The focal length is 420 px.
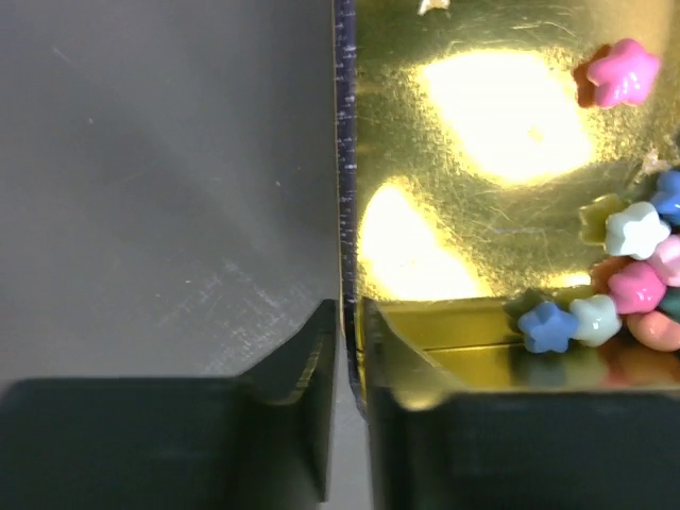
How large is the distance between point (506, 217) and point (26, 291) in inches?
8.06

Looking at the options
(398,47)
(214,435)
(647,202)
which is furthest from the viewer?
(647,202)

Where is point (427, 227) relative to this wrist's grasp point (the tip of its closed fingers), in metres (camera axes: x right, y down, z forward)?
(0.033, -0.031, 0.023)

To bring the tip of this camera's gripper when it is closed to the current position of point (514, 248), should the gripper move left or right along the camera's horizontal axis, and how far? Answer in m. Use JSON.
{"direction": "right", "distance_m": 0.072}

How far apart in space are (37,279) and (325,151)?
0.13 metres

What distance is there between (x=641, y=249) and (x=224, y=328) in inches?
7.05

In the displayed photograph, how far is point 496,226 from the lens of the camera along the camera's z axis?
6.86 inches

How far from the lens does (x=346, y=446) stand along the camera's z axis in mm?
212

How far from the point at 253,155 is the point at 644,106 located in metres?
0.15

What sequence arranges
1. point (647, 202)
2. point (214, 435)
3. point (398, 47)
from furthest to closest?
point (647, 202) → point (398, 47) → point (214, 435)

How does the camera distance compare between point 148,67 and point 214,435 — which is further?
point 148,67

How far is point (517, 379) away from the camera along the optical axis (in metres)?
0.17

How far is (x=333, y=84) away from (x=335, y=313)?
87 mm

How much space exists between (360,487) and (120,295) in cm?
15.7

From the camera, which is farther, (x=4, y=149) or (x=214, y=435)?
(x=4, y=149)

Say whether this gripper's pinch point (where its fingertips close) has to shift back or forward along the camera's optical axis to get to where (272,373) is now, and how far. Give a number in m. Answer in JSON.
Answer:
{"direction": "back", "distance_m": 0.067}

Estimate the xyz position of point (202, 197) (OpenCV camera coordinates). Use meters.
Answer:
(-0.057, -0.024, 0.166)

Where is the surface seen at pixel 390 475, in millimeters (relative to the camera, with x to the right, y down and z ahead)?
(7, 34, 63)

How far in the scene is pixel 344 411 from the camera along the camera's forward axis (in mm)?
205

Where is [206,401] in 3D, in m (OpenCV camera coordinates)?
(-0.011, 0.012, 0.034)

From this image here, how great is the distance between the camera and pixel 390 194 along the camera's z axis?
0.546 ft

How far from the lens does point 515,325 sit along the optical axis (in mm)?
188

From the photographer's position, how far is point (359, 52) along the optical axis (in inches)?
5.87

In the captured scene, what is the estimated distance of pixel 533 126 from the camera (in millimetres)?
162

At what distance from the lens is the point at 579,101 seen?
15.9 cm

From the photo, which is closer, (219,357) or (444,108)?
(444,108)

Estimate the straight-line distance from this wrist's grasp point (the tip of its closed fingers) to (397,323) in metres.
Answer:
0.04
